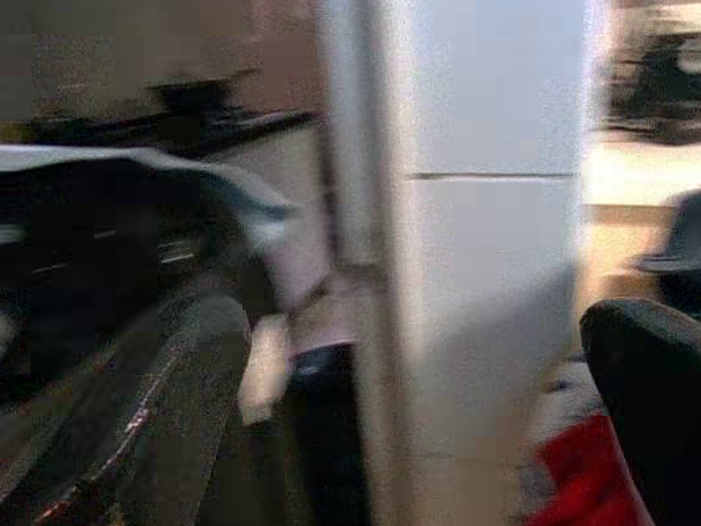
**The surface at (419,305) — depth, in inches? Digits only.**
17.7

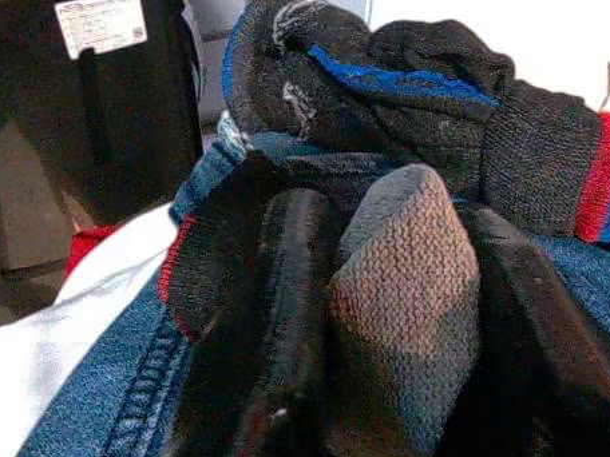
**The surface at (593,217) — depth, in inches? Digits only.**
4.3

